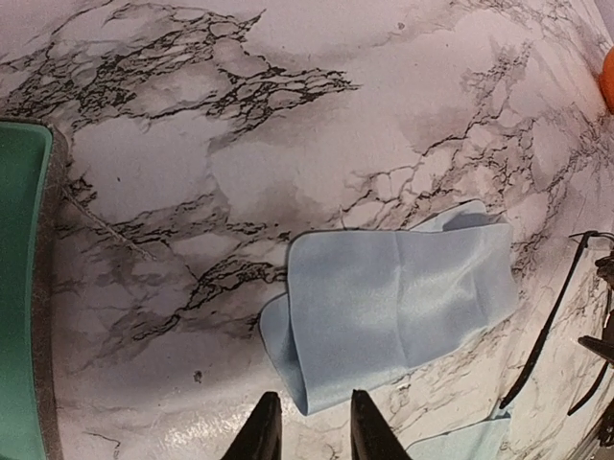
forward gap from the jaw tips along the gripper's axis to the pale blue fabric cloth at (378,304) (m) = 0.053
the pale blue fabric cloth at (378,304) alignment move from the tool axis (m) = 0.028 right, 0.001 up
